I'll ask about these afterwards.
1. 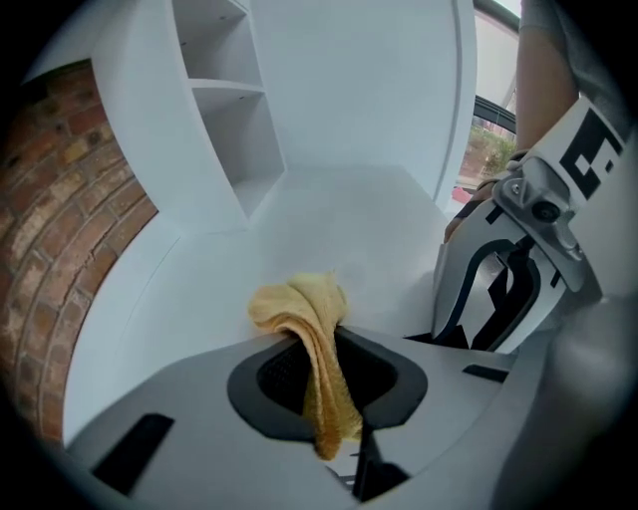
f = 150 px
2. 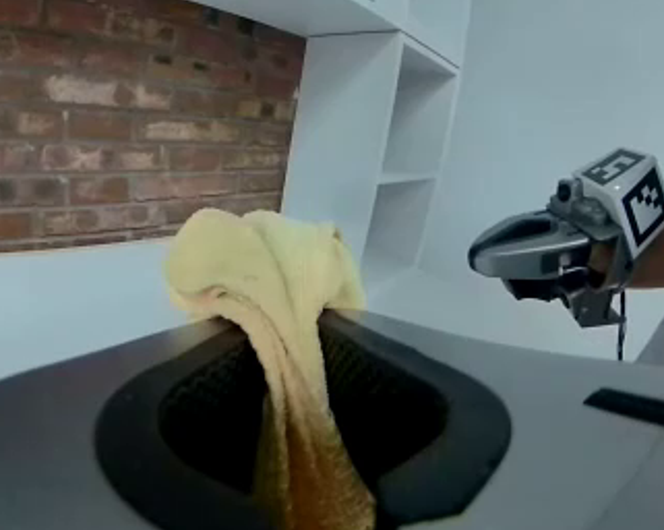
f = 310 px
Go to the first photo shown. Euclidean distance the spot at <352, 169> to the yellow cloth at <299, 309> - 43.5 centimeters
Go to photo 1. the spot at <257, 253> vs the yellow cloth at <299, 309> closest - The yellow cloth at <299, 309>
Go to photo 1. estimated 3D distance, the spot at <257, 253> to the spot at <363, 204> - 20.6 centimeters
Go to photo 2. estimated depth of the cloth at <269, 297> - 9.8 centimeters
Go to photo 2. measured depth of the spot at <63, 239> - 45.5 centimeters
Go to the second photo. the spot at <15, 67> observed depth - 26.2 centimeters
